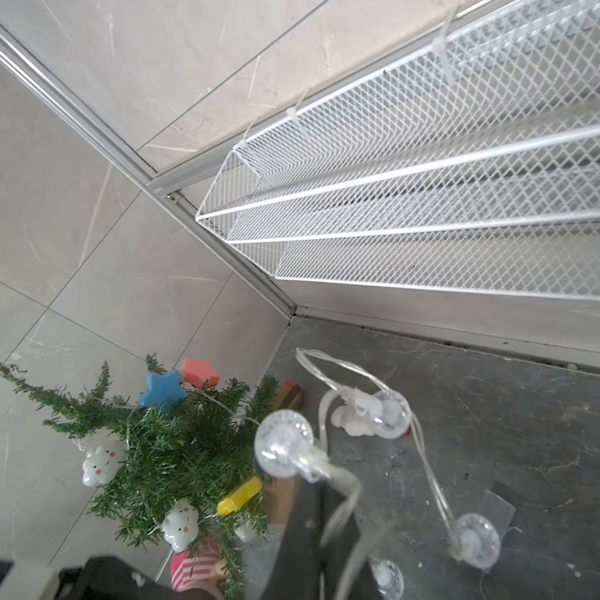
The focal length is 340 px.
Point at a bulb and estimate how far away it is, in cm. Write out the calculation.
Location: (480, 544)
Opposite edges: (458, 541), (500, 541)
Apparent size = 500 - 458 = 42 px
Physical size ≈ 4.8 cm
Depth = focal length × physical size / apparent size = 340 × 4.8 / 42 = 38.9 cm
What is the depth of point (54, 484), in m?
0.611
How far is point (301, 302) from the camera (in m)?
0.885
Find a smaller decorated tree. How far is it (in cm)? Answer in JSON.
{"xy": [200, 467], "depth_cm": 39.9}
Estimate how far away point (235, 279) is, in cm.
82.7
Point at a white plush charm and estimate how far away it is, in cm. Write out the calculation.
Location: (180, 526)
Opposite edges: (168, 514), (195, 538)
Apparent size = √((195 - 168)² + (538 - 514)²) = 36 px
Physical size ≈ 4.3 cm
Depth = focal length × physical size / apparent size = 340 × 4.3 / 36 = 40.6 cm
